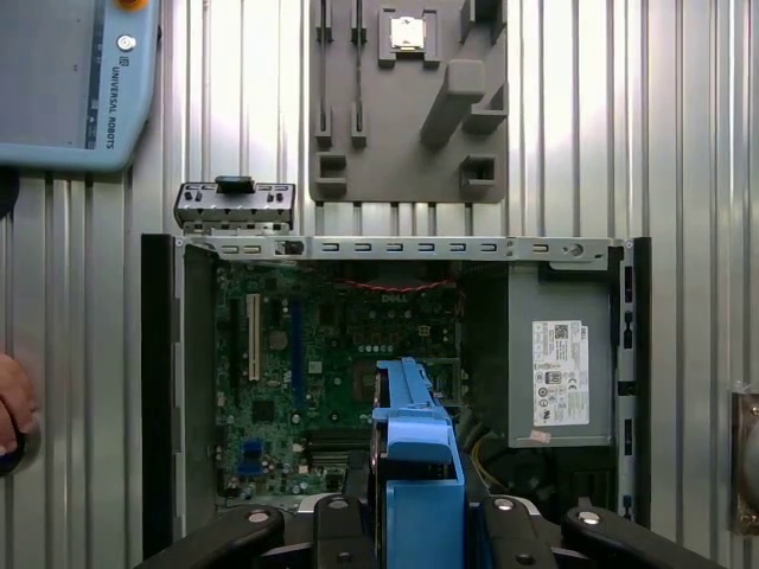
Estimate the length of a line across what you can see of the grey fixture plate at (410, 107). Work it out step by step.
Physical size ~ 20.1 cm
Opposite edges: (310, 101), (508, 101)
Size in the image = 508 - 310 = 198 px
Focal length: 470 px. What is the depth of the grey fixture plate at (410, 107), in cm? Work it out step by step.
Depth = focal length * physical size / size in the image = 470 * 20.1 / 198 = 47.7 cm
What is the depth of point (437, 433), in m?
0.129
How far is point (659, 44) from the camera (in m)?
0.520
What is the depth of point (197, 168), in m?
0.491
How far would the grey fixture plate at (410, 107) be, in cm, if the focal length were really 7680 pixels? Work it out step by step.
Depth = focal length * physical size / size in the image = 7680 * 20.1 / 198 = 779.6 cm
